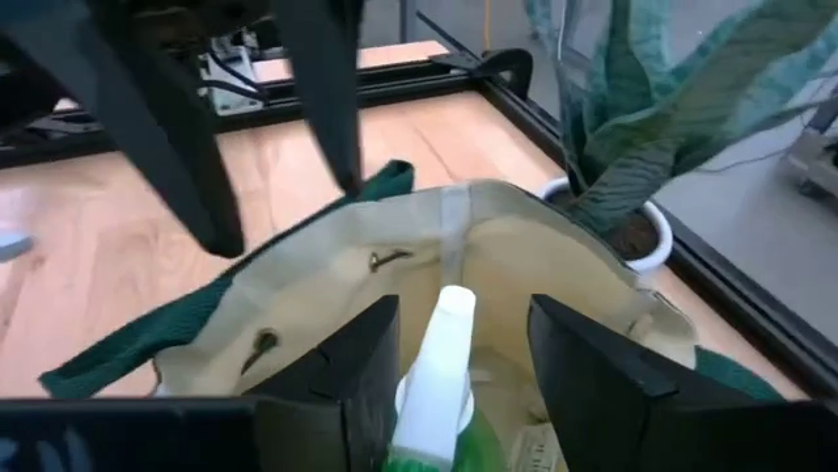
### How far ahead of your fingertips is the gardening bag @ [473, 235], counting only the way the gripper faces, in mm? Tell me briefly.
Close to 84 mm.

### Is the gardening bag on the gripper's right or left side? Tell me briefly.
Pretty sure it's right.

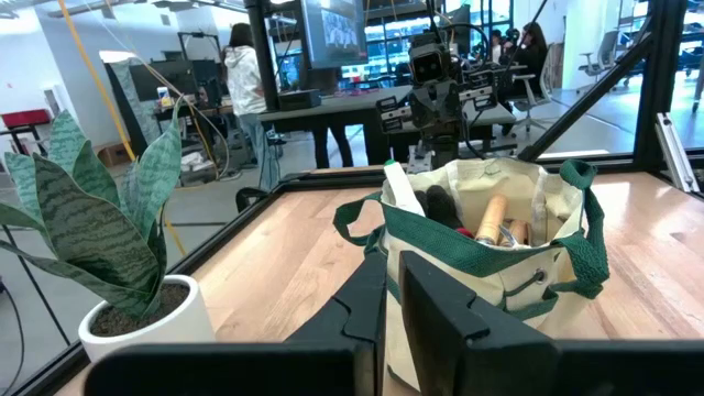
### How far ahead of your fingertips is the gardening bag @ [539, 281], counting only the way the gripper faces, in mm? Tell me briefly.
Close to 84 mm.

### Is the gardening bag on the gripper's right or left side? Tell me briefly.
Pretty sure it's right.

